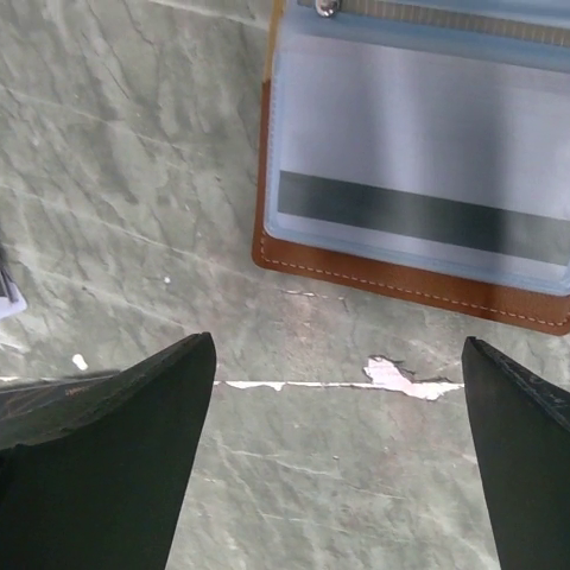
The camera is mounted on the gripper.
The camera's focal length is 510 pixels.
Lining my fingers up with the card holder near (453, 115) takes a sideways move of 3.0 cm right.
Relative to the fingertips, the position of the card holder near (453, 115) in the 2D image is higher.
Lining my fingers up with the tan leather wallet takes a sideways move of 6.2 cm right.
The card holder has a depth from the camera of 13.4 cm.
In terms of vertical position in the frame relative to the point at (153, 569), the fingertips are further up.
